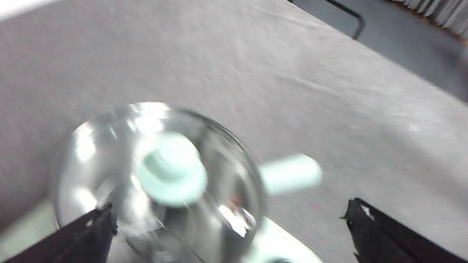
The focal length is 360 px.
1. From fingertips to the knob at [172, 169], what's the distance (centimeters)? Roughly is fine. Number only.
13
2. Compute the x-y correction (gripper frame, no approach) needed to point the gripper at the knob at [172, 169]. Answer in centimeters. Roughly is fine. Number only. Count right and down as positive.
(-4, 4)
